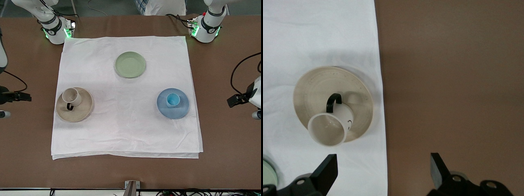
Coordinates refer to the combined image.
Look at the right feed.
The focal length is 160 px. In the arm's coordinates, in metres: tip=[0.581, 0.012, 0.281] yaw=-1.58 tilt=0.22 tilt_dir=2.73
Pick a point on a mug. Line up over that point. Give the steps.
Mug: pixel (328, 128)
Going straight down, the gripper lands at: (398, 88)
Gap right in the picture ≈ -0.206 m
Gap up in the picture ≈ -0.120 m
Picture right, in the arm's axes = (cos(yaw), sin(yaw)) = (cos(-1.58), sin(-1.58)) = (-0.009, -1.000)
Picture up, in the arm's axes = (-sin(yaw), cos(yaw)) = (1.000, -0.009)
Move = gap right · picture right + gap up · picture up = -0.206 · (-0.009, -1.000) + (-0.120) · (1.000, -0.009) = (-0.118, 0.207) m
Goal = tip + move = (0.581, 0.012) + (-0.118, 0.207) = (0.463, 0.219) m
Distance to move = √((-0.118)² + 0.207²) = 0.238 m
Lined up already (within 0.02 m)? 0.238 ≥ 0.02, so no
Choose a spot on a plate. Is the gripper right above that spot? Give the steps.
Plate: pixel (312, 86)
Going straight down, the gripper lands at: (398, 88)
Gap right in the picture ≈ -0.234 m
Gap up in the picture ≈ 0.010 m
Picture right, in the arm's axes = (cos(yaw), sin(yaw)) = (cos(-1.58), sin(-1.58)) = (-0.009, -1.000)
Picture up, in the arm's axes = (-sin(yaw), cos(yaw)) = (1.000, -0.009)
Move = gap right · picture right + gap up · picture up = -0.234 · (-0.009, -1.000) + 0.010 · (1.000, -0.009) = (0.012, 0.234) m
Goal = tip + move = (0.581, 0.012) + (0.012, 0.234) = (0.593, 0.246) m
Distance to move = √(0.012² + 0.234²) = 0.234 m
Lined up (within 0.02 m)? 0.234 ≥ 0.02, so no
